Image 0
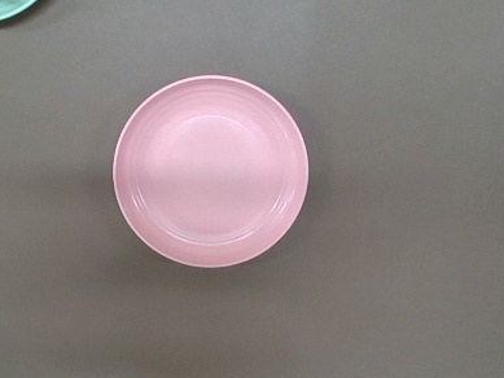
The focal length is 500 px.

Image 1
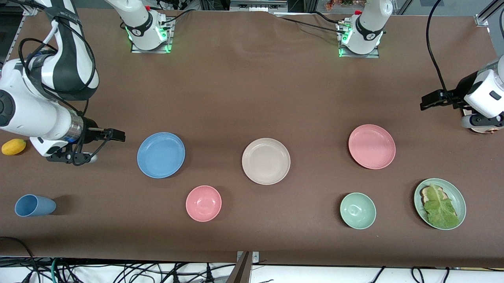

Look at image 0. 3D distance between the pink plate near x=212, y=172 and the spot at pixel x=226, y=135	42 millimetres
